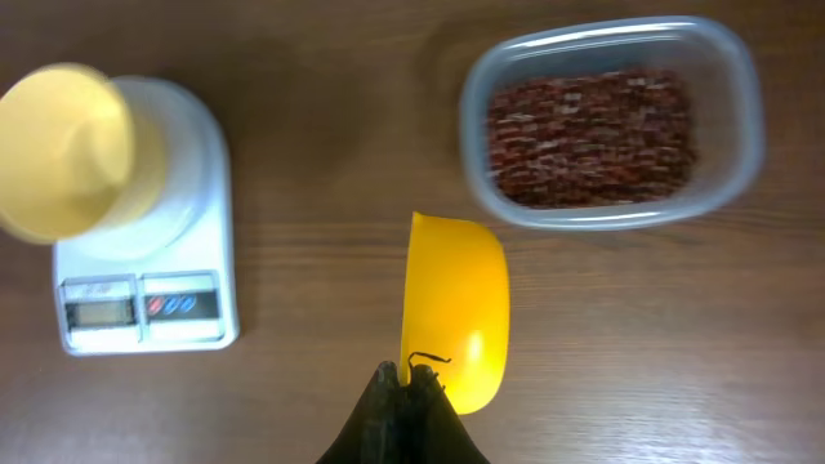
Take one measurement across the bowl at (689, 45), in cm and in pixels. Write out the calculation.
True size ~ 16.8 cm
Opposite edges: (460, 141), (760, 109)
Size in pixels = sqrt((760 - 460)**2 + (141 - 109)**2) = 302 px
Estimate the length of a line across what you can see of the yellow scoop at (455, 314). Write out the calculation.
True size ~ 2.9 cm
Opposite edges: (403, 310), (508, 318)
Size in pixels = sqrt((508 - 403)**2 + (318 - 310)**2) = 105 px
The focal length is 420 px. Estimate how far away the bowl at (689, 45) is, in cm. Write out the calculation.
Distance = focal length * true size / size in pixels = 420 * 16.8 / 302 = 23.4 cm
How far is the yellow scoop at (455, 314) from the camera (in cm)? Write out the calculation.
Distance = focal length * true size / size in pixels = 420 * 2.9 / 105 = 11.6 cm
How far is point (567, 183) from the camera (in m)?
0.27
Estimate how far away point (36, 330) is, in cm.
37.1
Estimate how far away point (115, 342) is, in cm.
34.3
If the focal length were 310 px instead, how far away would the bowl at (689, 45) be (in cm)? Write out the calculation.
Distance = focal length * true size / size in pixels = 310 * 16.8 / 302 = 17.2 cm
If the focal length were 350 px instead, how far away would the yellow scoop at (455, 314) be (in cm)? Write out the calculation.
Distance = focal length * true size / size in pixels = 350 * 2.9 / 105 = 9.7 cm
